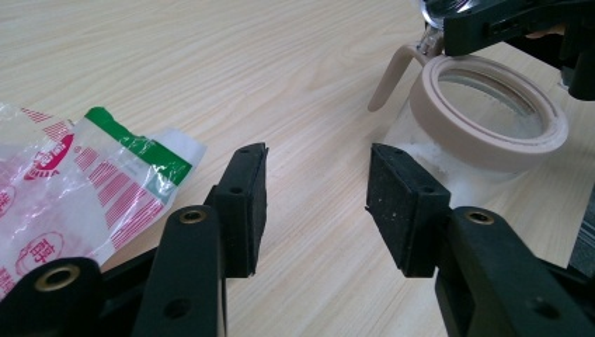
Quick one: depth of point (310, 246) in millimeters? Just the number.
196
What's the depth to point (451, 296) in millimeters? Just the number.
69
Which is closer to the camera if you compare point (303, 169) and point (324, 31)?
point (303, 169)
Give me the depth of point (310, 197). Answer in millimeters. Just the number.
219
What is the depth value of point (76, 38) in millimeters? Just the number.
285
